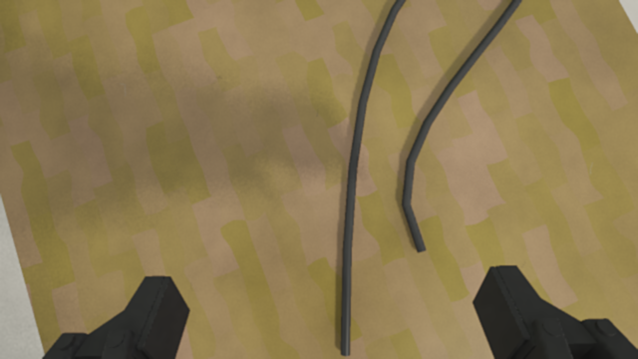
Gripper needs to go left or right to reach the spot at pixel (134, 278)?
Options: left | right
left
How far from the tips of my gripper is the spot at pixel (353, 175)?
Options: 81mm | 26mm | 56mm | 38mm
81mm
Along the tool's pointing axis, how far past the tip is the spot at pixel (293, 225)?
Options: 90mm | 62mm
62mm
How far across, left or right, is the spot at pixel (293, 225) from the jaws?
Left: 18mm
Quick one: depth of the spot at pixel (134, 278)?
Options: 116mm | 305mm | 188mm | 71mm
188mm
